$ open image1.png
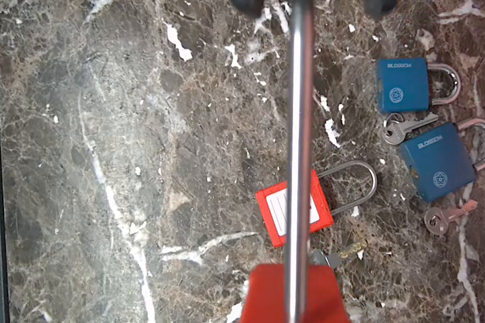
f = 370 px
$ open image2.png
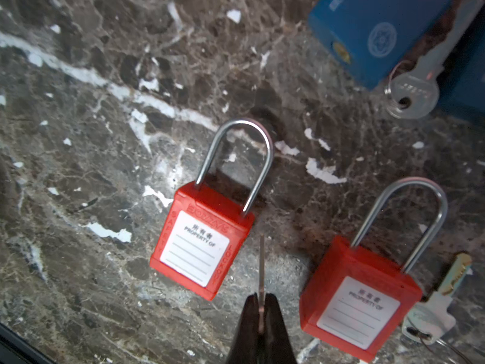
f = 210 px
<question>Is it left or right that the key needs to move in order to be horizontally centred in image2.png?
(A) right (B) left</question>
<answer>B</answer>
